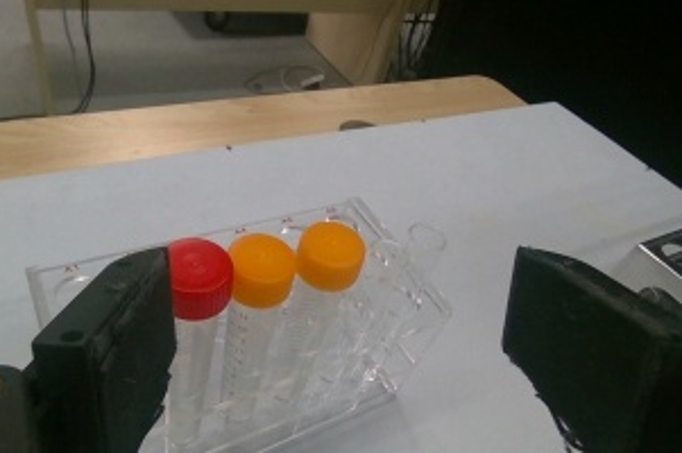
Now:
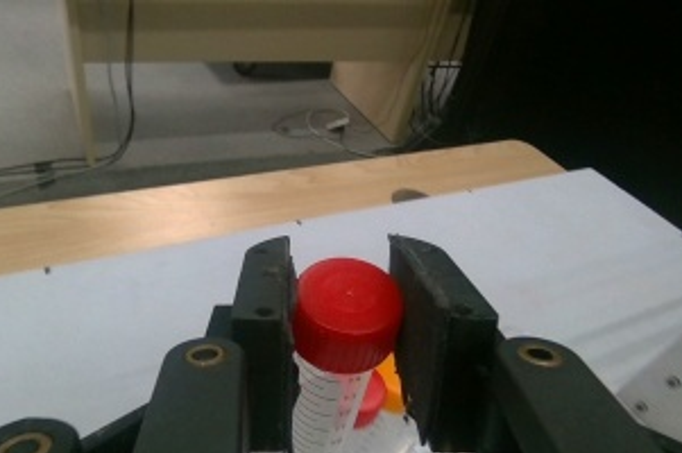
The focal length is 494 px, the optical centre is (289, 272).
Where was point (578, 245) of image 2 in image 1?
[535, 176]
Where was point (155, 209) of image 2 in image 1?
[71, 136]
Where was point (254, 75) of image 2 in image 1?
[227, 31]
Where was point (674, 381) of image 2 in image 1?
hidden
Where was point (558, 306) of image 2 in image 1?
[508, 236]
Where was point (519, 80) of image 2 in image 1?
[495, 27]
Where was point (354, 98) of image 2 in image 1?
[330, 54]
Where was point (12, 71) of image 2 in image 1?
out of view
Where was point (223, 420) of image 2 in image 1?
on the gripper
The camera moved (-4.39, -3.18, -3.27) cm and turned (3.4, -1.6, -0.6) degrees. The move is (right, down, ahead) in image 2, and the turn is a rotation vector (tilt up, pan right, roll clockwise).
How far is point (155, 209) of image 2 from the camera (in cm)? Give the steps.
Same point in image 1: (71, 136)
Lens distortion: small
Without the rotation = (71, 136) rotated by (-3.4, 1.6, 0.6) degrees = (92, 166)
Parallax in x = 92 - 155 = -63 px
Pixels from centre = 92 - 289 = -197 px
Depth = (focal length · move right - pixels from centre · move ahead) / parallax = (494 · (-4.39) - (-197) · (-3.27)) / (-63) = (-2168.66 - 644.19) / (-63) = -2812.85 / (-63) = 44.6 cm
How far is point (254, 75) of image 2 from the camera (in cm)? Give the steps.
Same point in image 1: (227, 31)
Lens distortion: small
Without the rotation = (227, 31) rotated by (-3.4, 1.6, 0.6) degrees = (245, 66)
Parallax in x = 245 - 254 = -9 px, too small to triangulate
Depth by eye ≈ 231.9 cm
